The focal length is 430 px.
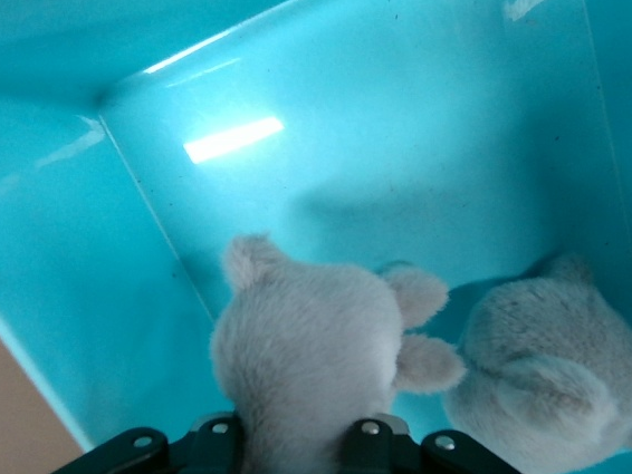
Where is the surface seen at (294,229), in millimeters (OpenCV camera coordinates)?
(-11, -4, 220)

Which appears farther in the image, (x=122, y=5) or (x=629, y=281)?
(x=629, y=281)

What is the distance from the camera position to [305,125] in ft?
0.671

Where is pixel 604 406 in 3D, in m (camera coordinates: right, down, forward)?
(0.093, 0.055, 0.134)

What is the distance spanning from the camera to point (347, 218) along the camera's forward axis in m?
0.217

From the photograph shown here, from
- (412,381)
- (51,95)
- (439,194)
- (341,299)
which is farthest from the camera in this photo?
(439,194)

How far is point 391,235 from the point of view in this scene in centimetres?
21.9

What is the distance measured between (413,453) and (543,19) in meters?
0.185

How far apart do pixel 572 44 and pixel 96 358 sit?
23.4cm

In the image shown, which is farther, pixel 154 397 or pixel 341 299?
pixel 154 397

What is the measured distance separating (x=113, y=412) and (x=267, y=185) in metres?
0.116

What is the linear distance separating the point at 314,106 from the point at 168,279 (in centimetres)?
10.8

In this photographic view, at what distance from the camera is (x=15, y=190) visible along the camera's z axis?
149 mm

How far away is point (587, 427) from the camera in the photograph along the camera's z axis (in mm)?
133

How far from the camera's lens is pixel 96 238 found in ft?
0.579

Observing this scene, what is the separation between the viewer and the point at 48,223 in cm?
15.7

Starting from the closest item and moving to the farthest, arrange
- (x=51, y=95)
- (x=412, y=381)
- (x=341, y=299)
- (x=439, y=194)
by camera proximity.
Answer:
(x=341, y=299) → (x=412, y=381) → (x=51, y=95) → (x=439, y=194)

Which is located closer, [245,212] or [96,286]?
[96,286]

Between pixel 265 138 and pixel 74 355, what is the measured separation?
0.393 ft

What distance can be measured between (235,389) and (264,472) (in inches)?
0.95

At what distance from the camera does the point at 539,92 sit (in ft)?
0.640

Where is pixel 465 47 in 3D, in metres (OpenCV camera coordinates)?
(0.066, -0.084, 0.191)

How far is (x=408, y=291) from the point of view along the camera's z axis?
0.537 feet
